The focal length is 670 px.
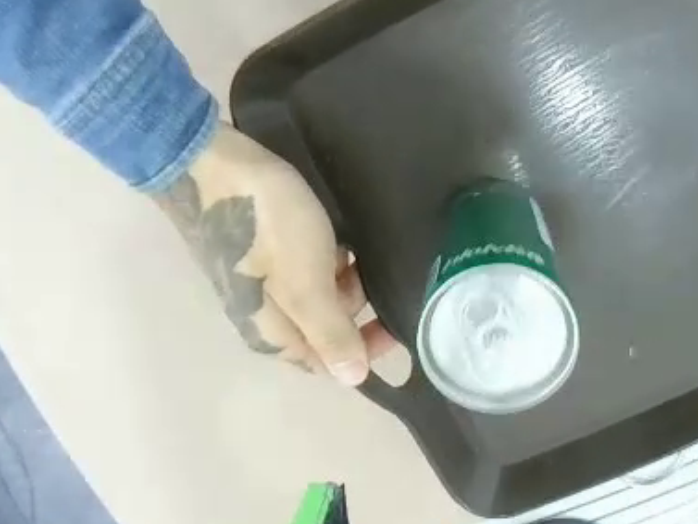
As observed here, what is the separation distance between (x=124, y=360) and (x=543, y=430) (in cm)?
40.2

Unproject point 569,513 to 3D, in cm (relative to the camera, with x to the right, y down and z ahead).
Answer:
(26.4, 30.7, 74.6)

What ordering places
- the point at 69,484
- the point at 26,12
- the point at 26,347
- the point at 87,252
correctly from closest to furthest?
the point at 26,12 < the point at 87,252 < the point at 26,347 < the point at 69,484

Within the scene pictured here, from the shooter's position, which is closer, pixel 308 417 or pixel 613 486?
pixel 308 417

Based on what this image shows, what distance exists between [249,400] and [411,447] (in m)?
0.153

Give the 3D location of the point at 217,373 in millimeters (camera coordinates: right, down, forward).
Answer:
(-119, 99, 593)

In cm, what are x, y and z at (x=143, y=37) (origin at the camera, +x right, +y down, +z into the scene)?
(-8.8, -9.4, 26.5)

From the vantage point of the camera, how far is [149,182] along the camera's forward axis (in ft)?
0.905

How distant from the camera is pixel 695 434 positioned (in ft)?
1.065

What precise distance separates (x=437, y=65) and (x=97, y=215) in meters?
0.369

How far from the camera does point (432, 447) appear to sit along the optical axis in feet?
1.178

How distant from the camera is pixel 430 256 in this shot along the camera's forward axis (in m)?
0.346

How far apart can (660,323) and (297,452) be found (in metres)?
0.376

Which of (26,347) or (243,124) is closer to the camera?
(243,124)

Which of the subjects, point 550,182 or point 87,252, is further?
point 87,252

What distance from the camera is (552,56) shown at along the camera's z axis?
0.303 metres

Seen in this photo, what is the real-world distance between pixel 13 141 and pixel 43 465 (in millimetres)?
1603

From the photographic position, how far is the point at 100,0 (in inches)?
9.83

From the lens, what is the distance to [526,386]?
0.211 meters

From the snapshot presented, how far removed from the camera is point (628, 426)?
1.156ft

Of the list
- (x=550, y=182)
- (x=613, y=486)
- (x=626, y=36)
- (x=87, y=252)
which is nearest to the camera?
(x=626, y=36)

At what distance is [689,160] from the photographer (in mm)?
305

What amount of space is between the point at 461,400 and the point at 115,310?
45.3 cm
